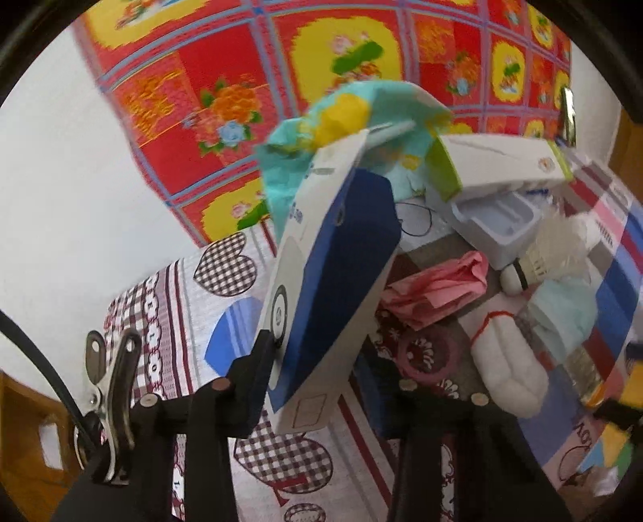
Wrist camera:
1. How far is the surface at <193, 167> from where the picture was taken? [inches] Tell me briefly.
Relative to the camera, the surface at <193, 167> sits at a depth of 7.9 inches.
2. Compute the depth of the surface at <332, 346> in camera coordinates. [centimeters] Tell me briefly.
The surface at <332, 346> appears at a camera distance of 8.7 centimeters.
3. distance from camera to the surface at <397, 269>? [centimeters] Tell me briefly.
From the lens, the surface at <397, 269> is about 21.1 centimeters away.
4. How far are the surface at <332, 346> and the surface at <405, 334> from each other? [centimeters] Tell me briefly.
From the surface at <332, 346> to the surface at <405, 334> it is 11.2 centimeters.
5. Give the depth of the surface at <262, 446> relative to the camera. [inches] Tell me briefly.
In camera coordinates, the surface at <262, 446> has a depth of 5.8 inches.
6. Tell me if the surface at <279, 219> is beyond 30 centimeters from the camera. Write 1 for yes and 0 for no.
0
